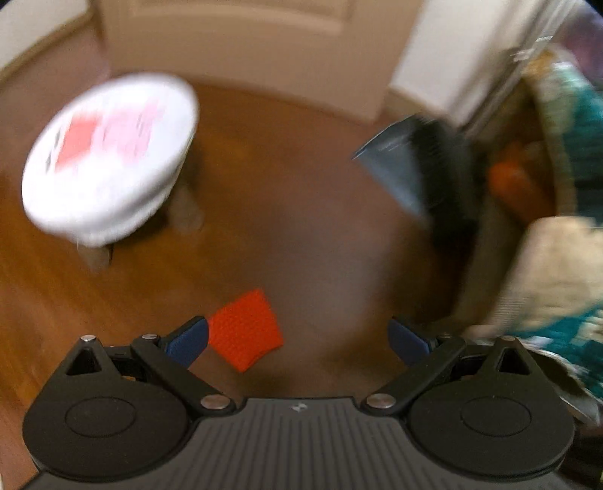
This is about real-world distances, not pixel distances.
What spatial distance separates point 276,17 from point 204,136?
297 millimetres

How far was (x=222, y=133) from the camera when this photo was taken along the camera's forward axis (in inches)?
20.38

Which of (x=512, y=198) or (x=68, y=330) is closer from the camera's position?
(x=68, y=330)

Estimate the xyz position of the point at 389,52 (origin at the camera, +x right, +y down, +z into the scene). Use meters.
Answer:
(0.180, -0.393, 0.435)

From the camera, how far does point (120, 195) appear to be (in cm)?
24.0

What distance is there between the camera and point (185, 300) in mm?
372

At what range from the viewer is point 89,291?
34.7 centimetres

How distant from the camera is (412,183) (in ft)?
1.709

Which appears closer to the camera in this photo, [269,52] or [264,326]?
[264,326]

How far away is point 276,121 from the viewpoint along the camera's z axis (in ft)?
1.798

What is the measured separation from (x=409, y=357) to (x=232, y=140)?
0.511 meters

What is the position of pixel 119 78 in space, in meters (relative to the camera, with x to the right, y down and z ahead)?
(-0.519, -0.503, 0.582)

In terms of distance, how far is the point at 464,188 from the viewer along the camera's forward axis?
427mm

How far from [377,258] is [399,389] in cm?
40.0

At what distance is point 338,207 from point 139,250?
338 millimetres

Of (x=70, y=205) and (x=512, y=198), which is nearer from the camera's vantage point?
(x=70, y=205)

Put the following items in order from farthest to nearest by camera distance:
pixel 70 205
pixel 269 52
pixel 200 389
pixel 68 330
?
pixel 269 52, pixel 68 330, pixel 70 205, pixel 200 389

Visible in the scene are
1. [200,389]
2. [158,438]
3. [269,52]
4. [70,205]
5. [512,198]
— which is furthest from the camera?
[269,52]

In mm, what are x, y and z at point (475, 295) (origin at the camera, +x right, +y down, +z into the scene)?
(247, 62, 336)

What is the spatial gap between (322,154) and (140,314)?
42.5 centimetres

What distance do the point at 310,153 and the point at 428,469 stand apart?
0.538 metres

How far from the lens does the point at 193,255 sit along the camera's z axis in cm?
40.6

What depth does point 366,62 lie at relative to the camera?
474 millimetres
